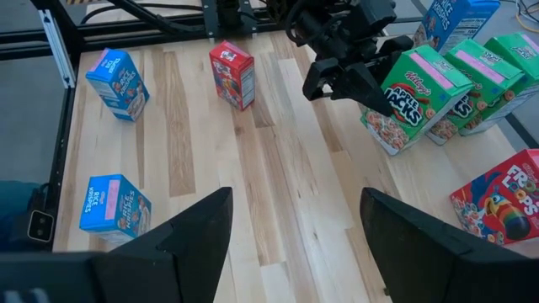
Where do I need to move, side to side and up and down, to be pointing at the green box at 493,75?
22.6 cm right and 3.3 cm up should do it.

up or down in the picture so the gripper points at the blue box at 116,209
Down, in its own frame.

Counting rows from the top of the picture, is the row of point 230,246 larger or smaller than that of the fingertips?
The row number is larger for point 230,246.

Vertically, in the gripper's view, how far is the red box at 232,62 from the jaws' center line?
Roughly 3.7 cm up.

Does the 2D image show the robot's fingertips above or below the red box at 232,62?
In the 2D image, the robot's fingertips are below the red box at 232,62.

